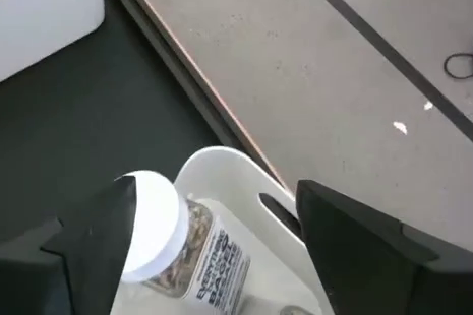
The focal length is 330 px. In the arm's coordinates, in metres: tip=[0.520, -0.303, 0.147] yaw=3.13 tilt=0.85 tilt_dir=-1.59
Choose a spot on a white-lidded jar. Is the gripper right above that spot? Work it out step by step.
White-lidded jar: at (171, 244)
Spot straight below the gripper: (212, 216)
Offset right in the picture: about -0.017 m
Offset up in the picture: about -0.014 m
Picture right, in the arm's axes = (cos(yaw), sin(yaw)) = (cos(3.13), sin(3.13)) = (-1.000, 0.012)
Picture up, in the arm's axes = (-sin(yaw), cos(yaw)) = (-0.012, -1.000)
Move = offset right * picture right + offset up * picture up = -0.017 * (-1.000, 0.012) + (-0.014) * (-0.012, -1.000) = (0.017, 0.014) m
Goal = tip + move = (0.520, -0.303) + (0.017, 0.014) = (0.537, -0.289) m
Distance to move = sqrt(0.017^2 + 0.014^2) = 0.022 m
Lined up (within 0.02 m)? 0.022 >= 0.02, so no
